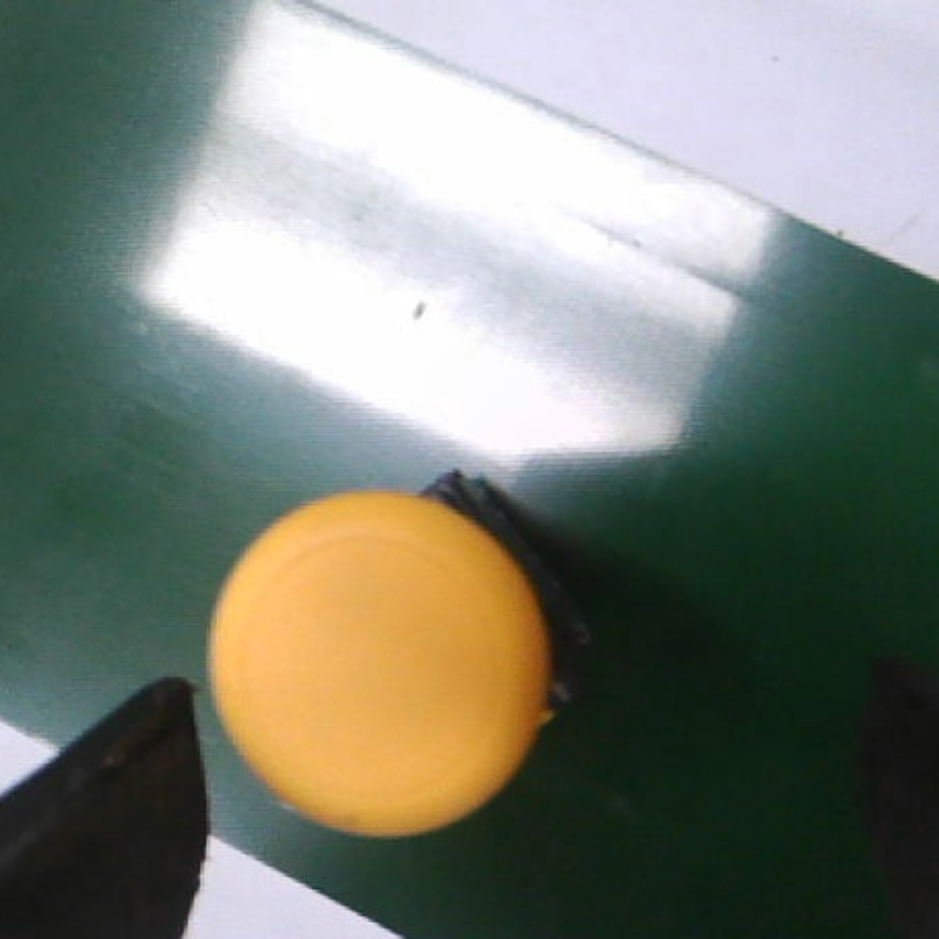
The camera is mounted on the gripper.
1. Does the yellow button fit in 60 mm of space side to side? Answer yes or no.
Yes.
